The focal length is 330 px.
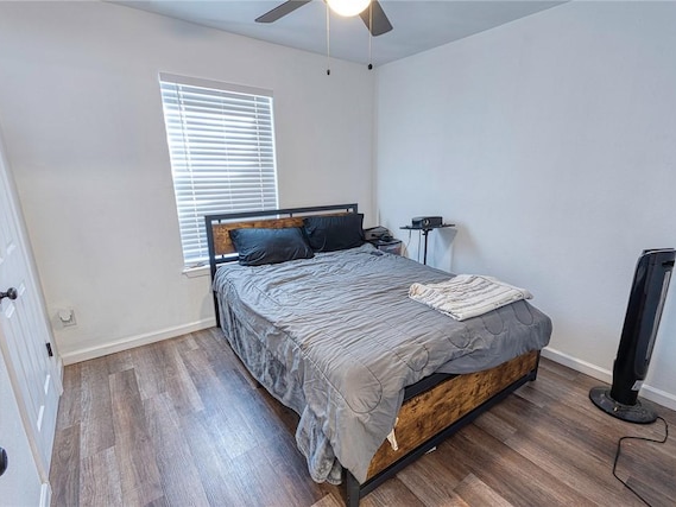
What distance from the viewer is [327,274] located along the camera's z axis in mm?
2661

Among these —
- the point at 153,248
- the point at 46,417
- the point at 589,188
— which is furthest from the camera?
the point at 153,248

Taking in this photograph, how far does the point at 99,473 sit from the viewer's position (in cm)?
168

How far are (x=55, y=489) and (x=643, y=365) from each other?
316 centimetres

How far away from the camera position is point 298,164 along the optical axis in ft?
11.3

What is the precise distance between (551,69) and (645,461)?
2.47 metres

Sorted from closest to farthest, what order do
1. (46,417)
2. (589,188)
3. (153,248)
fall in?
(46,417) → (589,188) → (153,248)

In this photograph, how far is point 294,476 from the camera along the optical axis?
5.35 ft

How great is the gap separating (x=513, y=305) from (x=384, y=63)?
2.94 metres

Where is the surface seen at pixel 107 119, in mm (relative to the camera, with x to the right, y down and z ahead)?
(-1653, -966, 2457)

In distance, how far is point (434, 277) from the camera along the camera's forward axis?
2.55m

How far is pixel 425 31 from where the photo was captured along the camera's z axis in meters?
2.72

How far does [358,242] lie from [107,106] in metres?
2.36

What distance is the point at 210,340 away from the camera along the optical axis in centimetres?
295

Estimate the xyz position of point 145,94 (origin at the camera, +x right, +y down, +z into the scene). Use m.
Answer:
(-1.45, -1.20, 2.56)

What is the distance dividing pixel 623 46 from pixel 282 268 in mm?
2729

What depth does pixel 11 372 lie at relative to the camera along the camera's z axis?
52.8 inches

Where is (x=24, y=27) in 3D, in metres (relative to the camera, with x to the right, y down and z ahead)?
(-1.95, -1.40, 2.14)

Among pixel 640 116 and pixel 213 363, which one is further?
pixel 213 363

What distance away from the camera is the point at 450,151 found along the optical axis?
3097 mm

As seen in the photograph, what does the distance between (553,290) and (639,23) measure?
176 centimetres

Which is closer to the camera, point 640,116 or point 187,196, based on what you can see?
point 640,116

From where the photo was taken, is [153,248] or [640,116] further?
[153,248]
